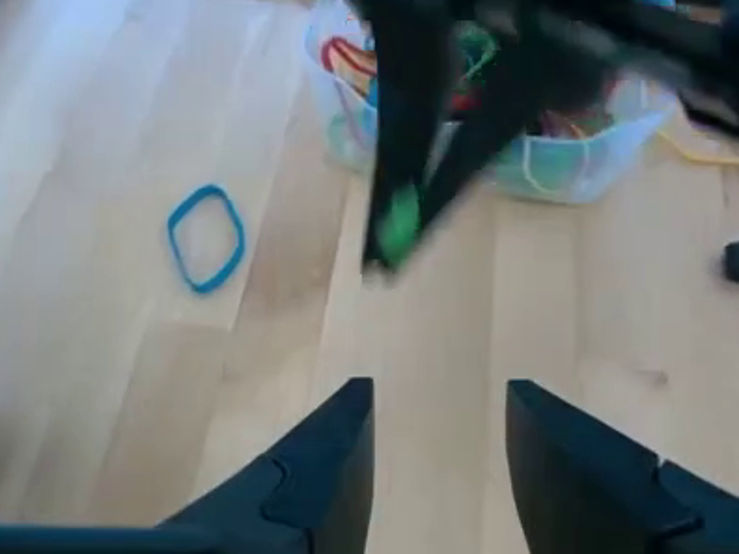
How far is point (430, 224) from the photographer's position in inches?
6.91

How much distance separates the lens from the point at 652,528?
0.058 meters

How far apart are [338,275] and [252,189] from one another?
0.082m

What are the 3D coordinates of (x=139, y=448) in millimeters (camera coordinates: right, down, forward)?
(-116, 86, 299)

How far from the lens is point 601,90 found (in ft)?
0.493

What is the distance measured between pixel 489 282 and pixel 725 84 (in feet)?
0.676

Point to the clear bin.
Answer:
(585,138)

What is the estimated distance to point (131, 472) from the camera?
0.962ft

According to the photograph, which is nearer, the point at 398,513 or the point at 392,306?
the point at 398,513

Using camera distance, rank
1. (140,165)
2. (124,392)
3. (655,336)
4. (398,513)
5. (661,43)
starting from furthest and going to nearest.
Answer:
1. (140,165)
2. (655,336)
3. (124,392)
4. (398,513)
5. (661,43)

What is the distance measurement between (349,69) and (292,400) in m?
0.203

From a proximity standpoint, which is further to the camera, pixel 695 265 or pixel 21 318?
pixel 695 265

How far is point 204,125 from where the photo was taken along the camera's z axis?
40.2cm

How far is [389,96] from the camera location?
0.169m

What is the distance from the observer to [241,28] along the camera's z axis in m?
0.449

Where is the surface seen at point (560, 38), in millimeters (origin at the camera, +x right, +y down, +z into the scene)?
(47, -59, 152)

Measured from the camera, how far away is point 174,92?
1.368 feet

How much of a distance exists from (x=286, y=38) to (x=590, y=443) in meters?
0.424
